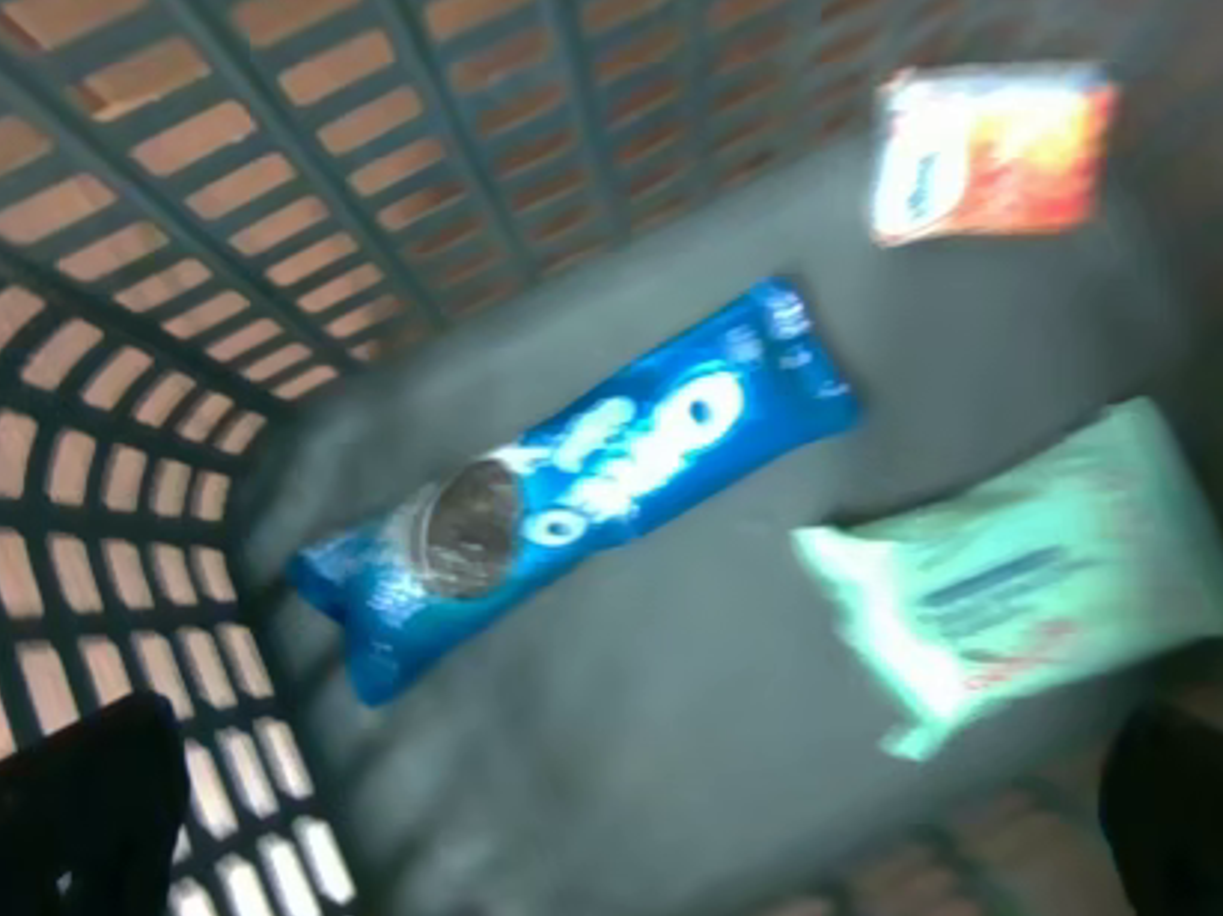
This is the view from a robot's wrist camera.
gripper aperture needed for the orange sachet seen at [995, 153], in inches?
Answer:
I'd estimate 3.2in.
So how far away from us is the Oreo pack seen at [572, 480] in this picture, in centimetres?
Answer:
It's about 33.4cm away.
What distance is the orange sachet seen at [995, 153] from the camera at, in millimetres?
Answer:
It's 344mm away.
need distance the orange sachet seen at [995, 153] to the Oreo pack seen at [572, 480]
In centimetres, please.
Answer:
Somewhere around 19.0cm.
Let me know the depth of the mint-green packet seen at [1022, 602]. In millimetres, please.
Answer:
About 317mm from the camera.
